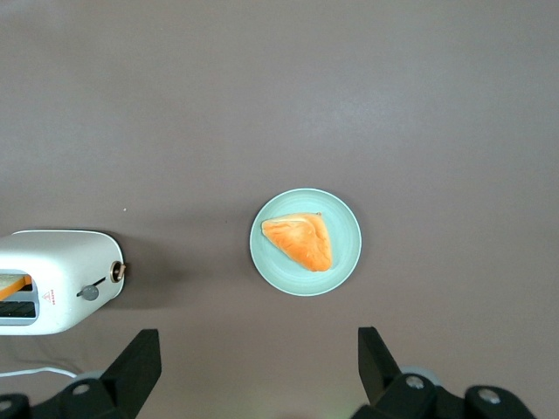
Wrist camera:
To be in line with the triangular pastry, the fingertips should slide 3.5 cm to the right.
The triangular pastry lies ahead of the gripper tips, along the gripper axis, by 42.8 cm.
